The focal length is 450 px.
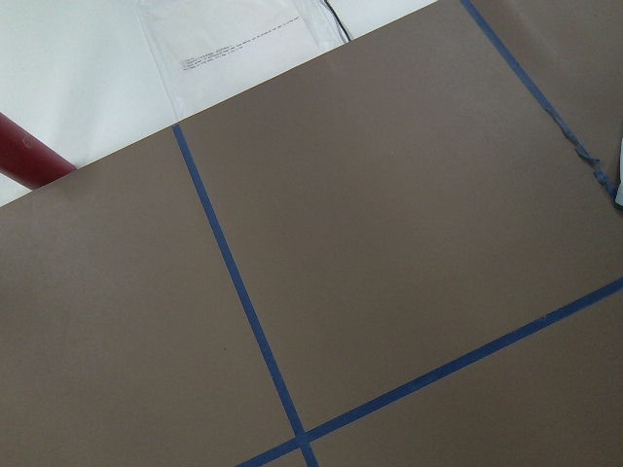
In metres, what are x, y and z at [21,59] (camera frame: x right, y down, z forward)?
(-0.508, -0.309, 0.788)

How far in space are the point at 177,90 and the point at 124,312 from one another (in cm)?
38.0

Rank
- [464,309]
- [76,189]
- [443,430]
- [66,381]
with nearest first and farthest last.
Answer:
[443,430], [464,309], [66,381], [76,189]

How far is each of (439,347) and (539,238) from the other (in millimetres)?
157

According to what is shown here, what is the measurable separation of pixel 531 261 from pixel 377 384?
0.205 meters

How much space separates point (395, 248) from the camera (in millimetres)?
492

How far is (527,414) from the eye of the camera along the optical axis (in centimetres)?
42.7

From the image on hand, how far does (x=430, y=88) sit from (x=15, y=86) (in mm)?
693

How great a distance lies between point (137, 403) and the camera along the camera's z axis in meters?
0.477

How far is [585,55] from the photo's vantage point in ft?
1.746

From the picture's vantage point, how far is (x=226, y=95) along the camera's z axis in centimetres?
70.3

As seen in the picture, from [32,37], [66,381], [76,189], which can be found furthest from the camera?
[32,37]

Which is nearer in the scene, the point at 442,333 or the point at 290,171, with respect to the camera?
the point at 442,333

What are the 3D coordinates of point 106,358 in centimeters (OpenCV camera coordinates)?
(-22.5, 13.4, 49.6)

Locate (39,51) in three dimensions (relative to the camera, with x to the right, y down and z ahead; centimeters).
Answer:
(-47.7, -32.4, 78.8)

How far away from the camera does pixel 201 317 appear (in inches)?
19.53

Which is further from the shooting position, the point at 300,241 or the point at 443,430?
the point at 300,241

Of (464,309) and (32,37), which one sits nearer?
(464,309)

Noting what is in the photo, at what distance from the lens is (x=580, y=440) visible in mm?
415

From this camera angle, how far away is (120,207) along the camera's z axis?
551mm

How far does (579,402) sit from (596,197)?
212 millimetres

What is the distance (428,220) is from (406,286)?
3.09 inches

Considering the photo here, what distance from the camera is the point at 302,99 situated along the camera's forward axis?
56.6cm
